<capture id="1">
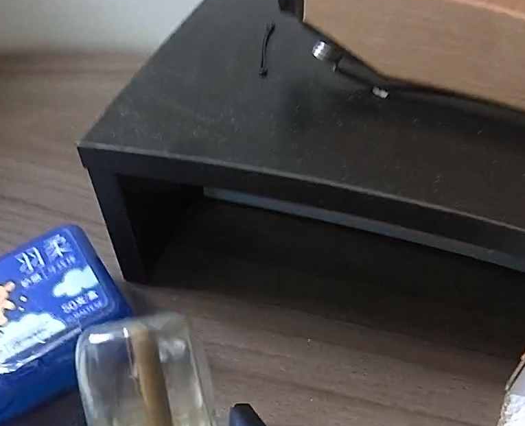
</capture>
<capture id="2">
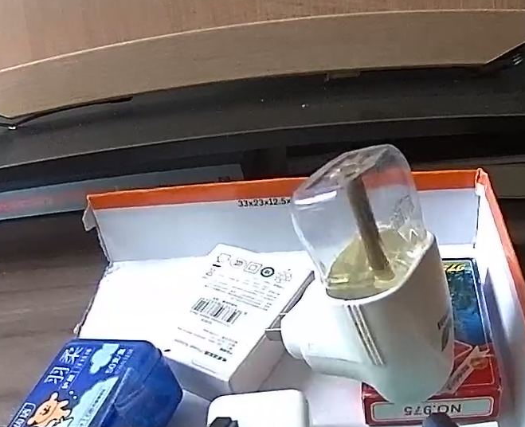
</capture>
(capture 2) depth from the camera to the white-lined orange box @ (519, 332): 22.1 cm
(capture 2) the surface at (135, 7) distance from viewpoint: 36.8 cm
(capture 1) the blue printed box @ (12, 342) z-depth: 16.3 cm
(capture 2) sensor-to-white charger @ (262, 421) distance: 21.9 cm
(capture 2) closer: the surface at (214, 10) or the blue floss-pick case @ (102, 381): The blue floss-pick case @ (102, 381)
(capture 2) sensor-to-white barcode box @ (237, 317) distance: 27.1 cm
